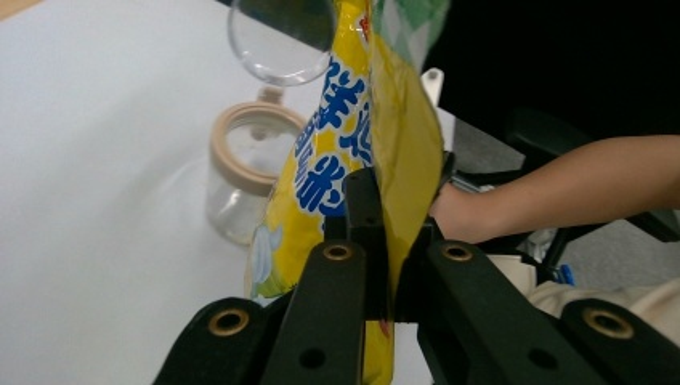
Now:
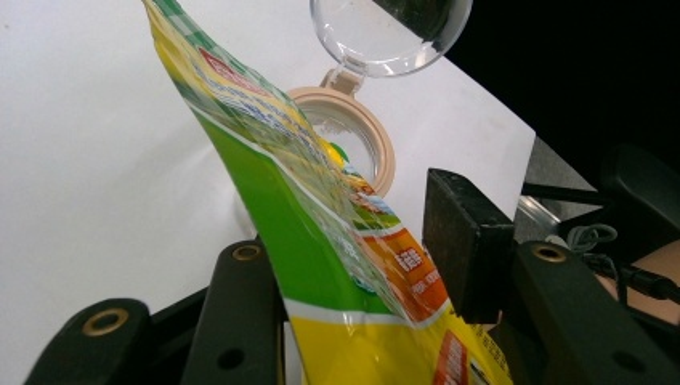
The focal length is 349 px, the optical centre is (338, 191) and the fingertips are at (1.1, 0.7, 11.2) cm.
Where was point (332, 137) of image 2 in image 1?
[273, 140]
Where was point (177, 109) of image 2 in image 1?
[145, 147]
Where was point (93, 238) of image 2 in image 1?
[94, 257]
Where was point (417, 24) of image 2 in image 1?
[314, 42]
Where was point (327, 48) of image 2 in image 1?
[251, 71]
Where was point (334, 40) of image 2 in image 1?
[253, 63]
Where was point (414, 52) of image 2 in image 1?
[316, 62]
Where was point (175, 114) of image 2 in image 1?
[144, 151]
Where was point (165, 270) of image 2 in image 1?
[158, 272]
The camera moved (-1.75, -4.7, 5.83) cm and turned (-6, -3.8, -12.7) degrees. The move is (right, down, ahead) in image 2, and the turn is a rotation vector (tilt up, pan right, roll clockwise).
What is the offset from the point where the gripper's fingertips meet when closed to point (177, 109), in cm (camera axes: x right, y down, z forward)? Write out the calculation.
Match in image 1: (145, 147)
Lens distortion: small
With the camera's turn undone = (145, 147) rotated by (6, 3.8, 12.7) degrees = (188, 73)
Disparity in y = 73 - 109 = -36 px
Pixels from centre = 73 - 191 = -118 px
Depth = (focal length · move down - pixels from centre · move ahead) / disparity = (349 · (-4.7) - (-118) · 5.83) / (-36) = (-1640.3 - (-687.94)) / (-36) = -952.36 / (-36) = 26.5 cm
Right of the camera ≈ -12.3 cm
Down from the camera ≈ -6.3 cm
From the fingertips = (right, down, depth) - fingertips = (-12.3, -6.3, 26.5) - (1.1, 0.7, 11.2) = (-13.4, -7.0, 15.3) cm
Between the fingers? no
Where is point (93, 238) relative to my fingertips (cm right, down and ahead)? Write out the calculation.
Match in image 1: (94, 257)
Lens distortion: small
With the camera's turn undone = (94, 257) rotated by (6, 3.8, 12.7) degrees = (124, 168)
Disparity in y = 168 - 238 = -70 px
Pixels from centre = 168 - 191 = -23 px
Depth = (focal length · move down - pixels from centre · move ahead) / disparity = (349 · (-4.7) - (-23) · 5.83) / (-70) = (-1640.3 - (-134.09)) / (-70) = -1506.21 / (-70) = 21.5 cm
Right of the camera = (x - centre x) · depth / focal length = (93 - 338) · 21.5 / 349 = -15.1 cm
Down from the camera = (y - centre y) · depth / focal length = (238 - 191) · 21.5 / 349 = 2.9 cm
From the fingertips = (right, down, depth) - fingertips = (-15.1, 2.9, 21.5) - (1.1, 0.7, 11.2) = (-16.2, 2.2, 10.3) cm
Between the fingers? no
